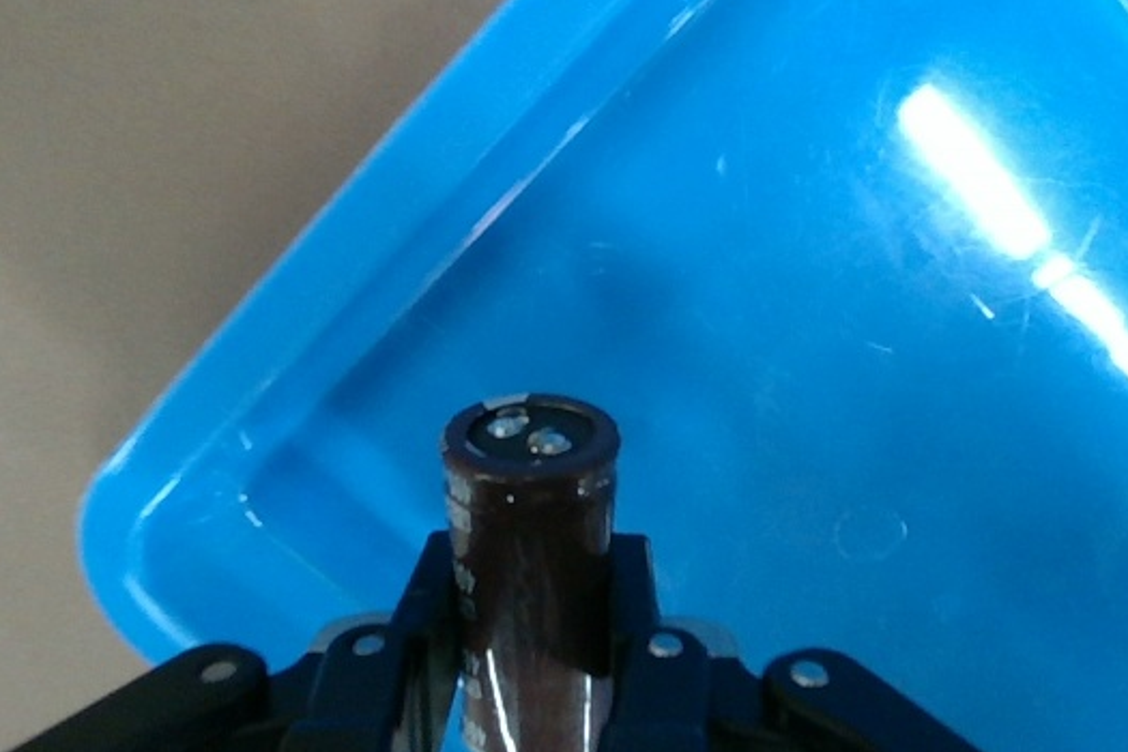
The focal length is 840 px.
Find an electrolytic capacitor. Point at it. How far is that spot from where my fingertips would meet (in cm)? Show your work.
Where the fingertips would meet: pixel (536, 612), depth: about 16.4 cm
Electrolytic capacitor: pixel (527, 458), depth: about 13.1 cm
Ahead = object depth - fingertip depth = 13.1 - 16.4 = -3.3 cm
Right of the fingertips: about 0.1 cm
Down from the fingertips: about -3.7 cm
Straight-line distance = sqrt(ahead^2 + right^2 + down^2) = sqrt((-3.3)^2 + 0.1^2 + (-3.7)^2) = 5.0 cm
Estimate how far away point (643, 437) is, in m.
0.18
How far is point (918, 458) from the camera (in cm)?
18.1
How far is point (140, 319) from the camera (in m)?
0.19
